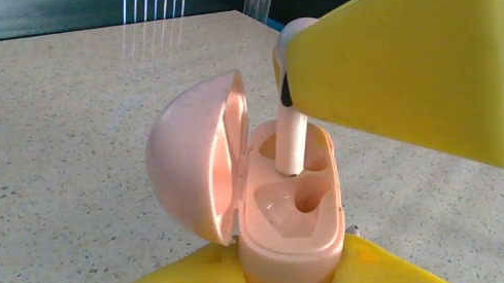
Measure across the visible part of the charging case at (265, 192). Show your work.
True size ≈ 4.4 cm
Edges: (178, 96), (334, 268)
Apparent size = √((334 − 178)² + (268 − 96)²) = 232 px
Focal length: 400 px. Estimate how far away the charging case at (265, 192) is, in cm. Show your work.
Distance from the camera = focal length × true size ÷ apparent size = 400 × 4.4 ÷ 232 = 7.6 cm
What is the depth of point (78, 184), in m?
0.318
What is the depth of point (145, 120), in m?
0.411
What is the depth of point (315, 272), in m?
0.069
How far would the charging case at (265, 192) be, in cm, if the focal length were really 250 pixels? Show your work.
Distance from the camera = focal length × true size ÷ apparent size = 250 × 4.4 ÷ 232 = 4.7 cm
